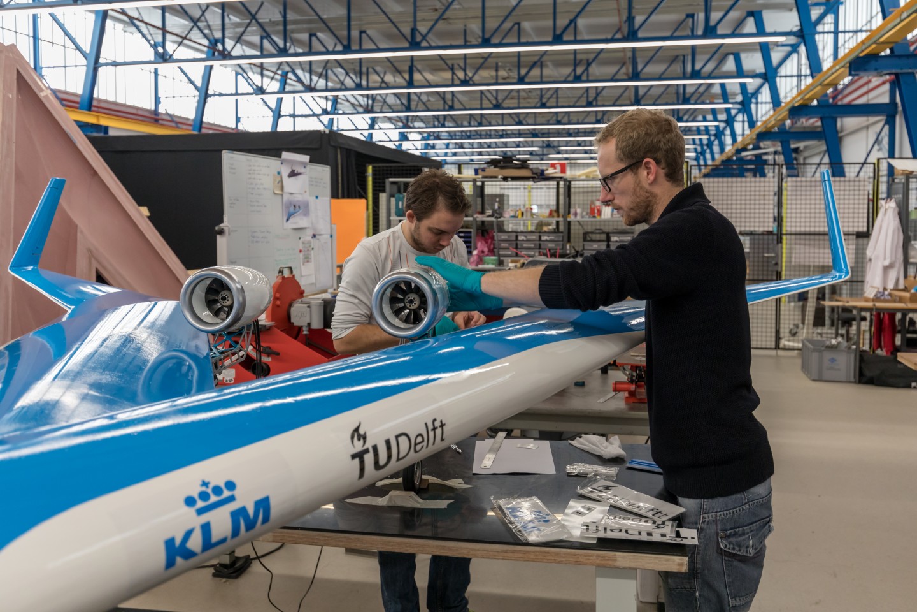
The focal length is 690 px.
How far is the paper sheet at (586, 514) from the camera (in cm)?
177.1
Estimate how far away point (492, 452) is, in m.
2.292
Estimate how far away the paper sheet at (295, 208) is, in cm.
649.0
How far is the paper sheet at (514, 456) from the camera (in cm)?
225.6
